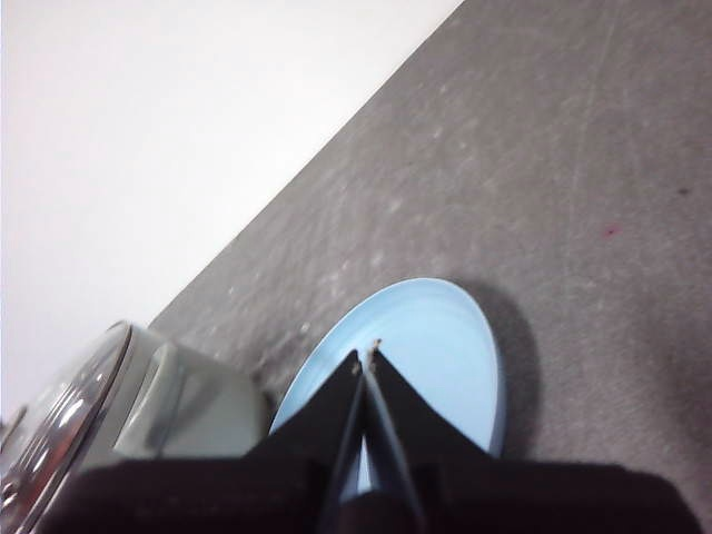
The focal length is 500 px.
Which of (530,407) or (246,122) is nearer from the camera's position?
(530,407)

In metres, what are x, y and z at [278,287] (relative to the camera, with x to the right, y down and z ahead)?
(-0.103, 0.027, 0.598)

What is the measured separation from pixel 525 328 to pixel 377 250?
0.673ft

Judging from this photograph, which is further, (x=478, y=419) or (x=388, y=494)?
(x=478, y=419)

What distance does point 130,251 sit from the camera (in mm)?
971

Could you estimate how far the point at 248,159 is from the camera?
83.8 centimetres

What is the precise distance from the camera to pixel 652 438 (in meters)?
0.192

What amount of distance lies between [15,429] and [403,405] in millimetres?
382

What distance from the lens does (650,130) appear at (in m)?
0.280

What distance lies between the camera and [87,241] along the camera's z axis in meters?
0.957

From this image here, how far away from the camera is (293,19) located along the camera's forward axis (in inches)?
27.46

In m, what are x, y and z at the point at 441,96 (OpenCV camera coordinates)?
(0.082, -0.183, 0.543)

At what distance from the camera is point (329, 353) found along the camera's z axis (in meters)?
0.377

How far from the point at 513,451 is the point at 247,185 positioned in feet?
2.390

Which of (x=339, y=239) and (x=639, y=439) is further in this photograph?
(x=339, y=239)

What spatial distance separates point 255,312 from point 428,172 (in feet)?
0.931

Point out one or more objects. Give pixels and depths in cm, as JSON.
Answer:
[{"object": "plate", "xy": [445, 345], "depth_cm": 30.3}]

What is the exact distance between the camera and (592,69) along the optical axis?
1.162 feet
